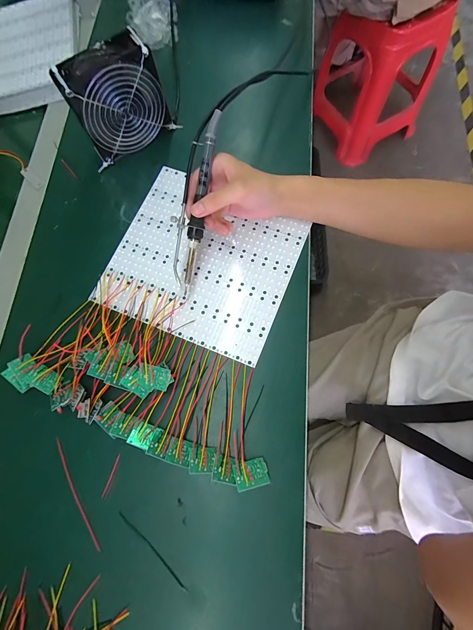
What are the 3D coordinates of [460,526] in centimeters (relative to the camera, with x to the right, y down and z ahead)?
(29.3, 27.8, 38.7)

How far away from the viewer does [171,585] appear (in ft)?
1.001

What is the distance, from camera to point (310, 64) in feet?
1.554

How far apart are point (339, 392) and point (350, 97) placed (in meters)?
1.763

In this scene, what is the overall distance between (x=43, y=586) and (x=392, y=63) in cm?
149.3

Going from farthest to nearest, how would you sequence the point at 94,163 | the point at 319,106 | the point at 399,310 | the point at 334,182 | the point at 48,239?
the point at 319,106 → the point at 399,310 → the point at 94,163 → the point at 48,239 → the point at 334,182

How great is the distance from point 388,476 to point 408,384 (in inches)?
5.26

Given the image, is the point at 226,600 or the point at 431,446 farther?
the point at 431,446

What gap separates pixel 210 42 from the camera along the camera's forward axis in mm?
509

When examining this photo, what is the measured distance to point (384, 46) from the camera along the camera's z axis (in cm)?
94.4

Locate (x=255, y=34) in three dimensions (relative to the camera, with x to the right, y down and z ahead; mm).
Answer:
(34, -495, 522)

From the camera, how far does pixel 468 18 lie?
1.533 m

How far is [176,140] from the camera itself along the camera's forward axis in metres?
0.467

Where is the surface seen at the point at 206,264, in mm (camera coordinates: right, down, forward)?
(-41, -68, 401)

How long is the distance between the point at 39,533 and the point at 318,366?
413mm

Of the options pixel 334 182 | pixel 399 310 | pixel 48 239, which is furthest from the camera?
pixel 399 310

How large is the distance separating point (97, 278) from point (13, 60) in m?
0.443

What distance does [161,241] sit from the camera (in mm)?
413

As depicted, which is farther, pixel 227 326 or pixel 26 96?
pixel 26 96

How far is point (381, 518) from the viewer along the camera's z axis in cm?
41.9

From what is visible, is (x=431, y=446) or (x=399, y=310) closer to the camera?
(x=431, y=446)

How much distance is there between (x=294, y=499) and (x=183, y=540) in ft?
0.424

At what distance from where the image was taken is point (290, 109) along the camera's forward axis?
17.76 inches
